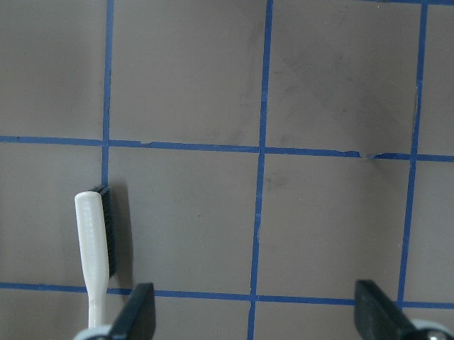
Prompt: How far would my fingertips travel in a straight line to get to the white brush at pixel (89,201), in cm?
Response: 36.9 centimeters

